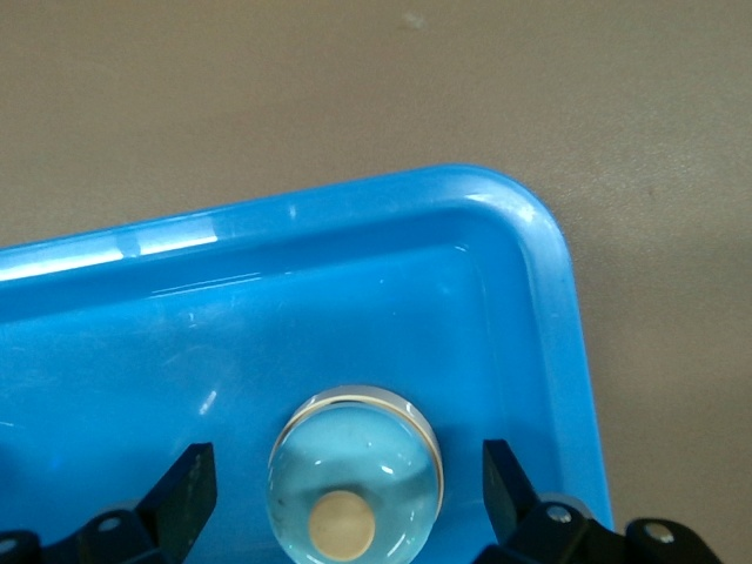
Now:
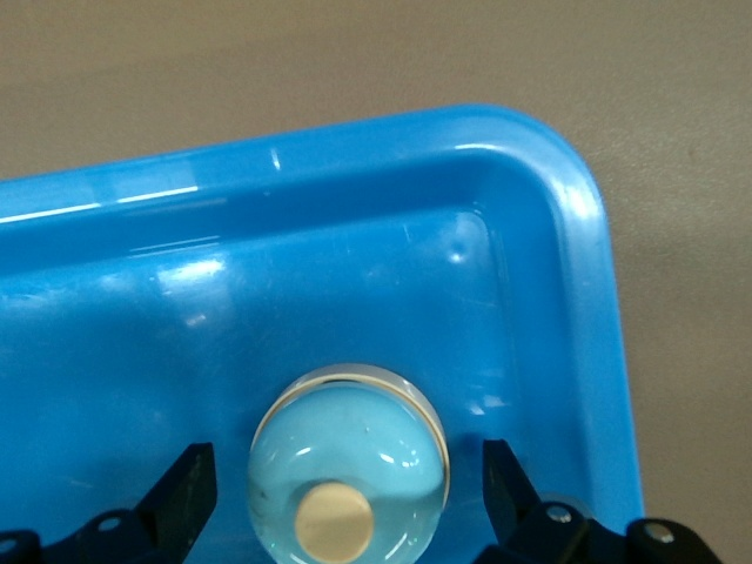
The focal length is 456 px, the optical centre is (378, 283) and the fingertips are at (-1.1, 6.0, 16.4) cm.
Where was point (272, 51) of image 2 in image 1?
[280, 112]
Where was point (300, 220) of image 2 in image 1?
[307, 261]
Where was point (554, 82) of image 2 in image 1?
[527, 133]
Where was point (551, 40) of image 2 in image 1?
[524, 96]
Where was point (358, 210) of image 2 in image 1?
[358, 252]
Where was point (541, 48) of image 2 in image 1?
[515, 104]
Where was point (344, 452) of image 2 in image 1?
[349, 464]
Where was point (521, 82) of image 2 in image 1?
[498, 134]
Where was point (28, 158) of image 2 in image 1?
[71, 210]
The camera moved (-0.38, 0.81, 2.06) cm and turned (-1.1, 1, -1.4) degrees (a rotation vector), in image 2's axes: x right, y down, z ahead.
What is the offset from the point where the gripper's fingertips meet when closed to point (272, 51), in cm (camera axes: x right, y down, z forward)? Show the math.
In image 1: (280, 112)
Lens distortion: small
Without the rotation = (280, 112) rotated by (1.1, -1, 1.4) degrees = (275, 99)
Disparity in y = 99 - 51 = 48 px
Pixels from centre = 99 - 283 = -184 px
Depth = (focal length * move down - pixels from centre * move ahead) / disparity = (456 * 0.81 - (-184) * 2.06) / 48 = (369.36 - (-379.04)) / 48 = 748.4 / 48 = 15.6 cm
Right of the camera = (x - centre x) * depth / focal length = (272 - 378) * 15.6 / 456 = -3.6 cm
Down from the camera = (y - centre y) * depth / focal length = (51 - 283) * 15.6 / 456 = -7.9 cm
Offset = (right, down, depth) - fingertips = (-3.6, -7.9, 15.6) - (-1.1, 6.0, 16.4) = (-2.5, -13.9, -0.8) cm
Between the fingers? no
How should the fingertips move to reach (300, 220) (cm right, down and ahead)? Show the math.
In image 1: (307, 261)
Lens distortion: small
Without the rotation = (307, 261) rotated by (1.1, -1, 1.4) degrees = (299, 250)
Disparity in y = 250 - 220 = 30 px
Pixels from centre = 250 - 283 = -33 px
Depth = (focal length * move down - pixels from centre * move ahead) / disparity = (456 * 0.81 - (-33) * 2.06) / 30 = (369.36 - (-67.98)) / 30 = 437.34 / 30 = 14.6 cm
Right of the camera = (x - centre x) * depth / focal length = (300 - 378) * 14.6 / 456 = -2.5 cm
Down from the camera = (y - centre y) * depth / focal length = (220 - 283) * 14.6 / 456 = -2.0 cm
Offset = (right, down, depth) - fingertips = (-2.5, -2.0, 14.6) - (-1.1, 6.0, 16.4) = (-1.4, -8.0, -1.8) cm
Between the fingers? no
